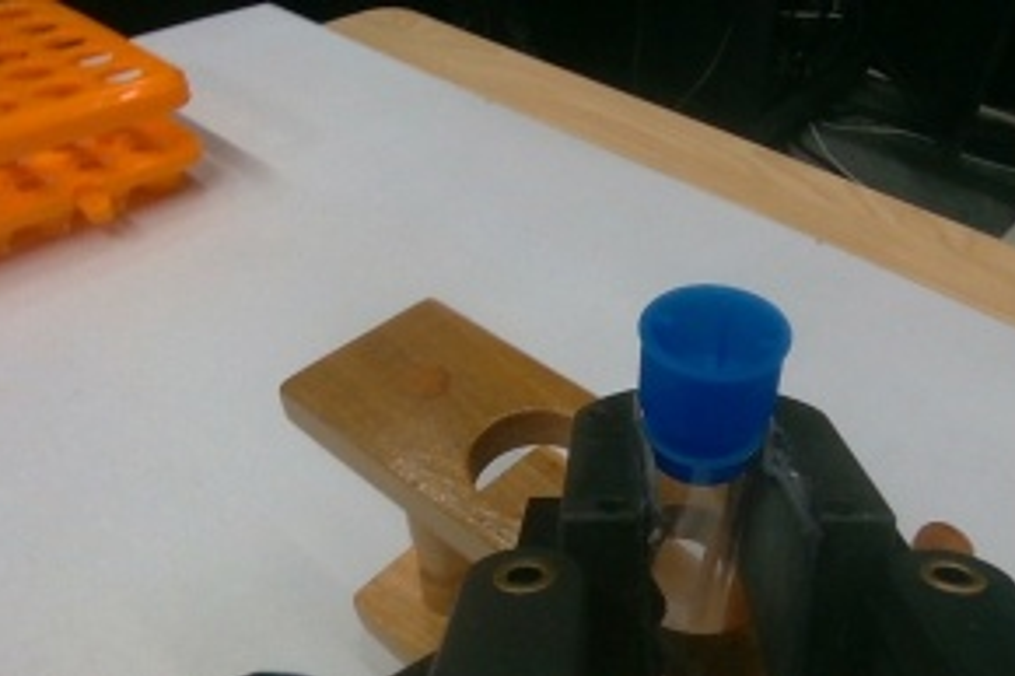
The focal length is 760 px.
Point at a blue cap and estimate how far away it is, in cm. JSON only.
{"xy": [715, 330], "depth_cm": 7.1}
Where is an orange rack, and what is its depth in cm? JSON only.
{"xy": [29, 131], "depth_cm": 26.7}
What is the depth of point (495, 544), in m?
0.11
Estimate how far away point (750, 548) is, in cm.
8.4
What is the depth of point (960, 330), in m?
0.29
